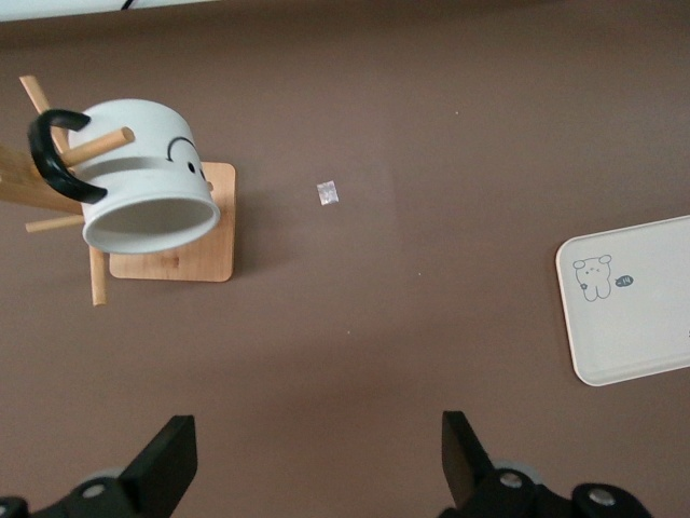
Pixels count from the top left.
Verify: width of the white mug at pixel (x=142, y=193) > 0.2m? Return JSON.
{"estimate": false}
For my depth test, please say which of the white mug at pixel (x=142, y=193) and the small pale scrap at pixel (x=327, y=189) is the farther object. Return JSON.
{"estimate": "small pale scrap"}
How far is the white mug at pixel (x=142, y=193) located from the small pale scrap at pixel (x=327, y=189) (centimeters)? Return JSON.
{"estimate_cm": 32.6}
